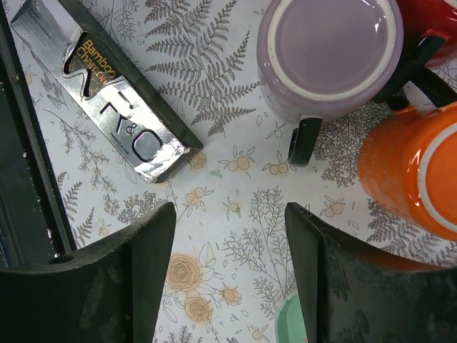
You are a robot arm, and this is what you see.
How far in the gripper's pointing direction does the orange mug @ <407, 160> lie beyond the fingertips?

1.2 in

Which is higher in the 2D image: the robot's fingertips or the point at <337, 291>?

the robot's fingertips

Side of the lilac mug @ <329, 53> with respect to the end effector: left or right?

right

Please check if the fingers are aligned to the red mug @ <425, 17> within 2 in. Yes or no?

no

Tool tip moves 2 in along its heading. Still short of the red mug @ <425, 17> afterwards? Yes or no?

yes

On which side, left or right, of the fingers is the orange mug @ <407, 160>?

right

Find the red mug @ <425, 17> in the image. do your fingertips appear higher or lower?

lower

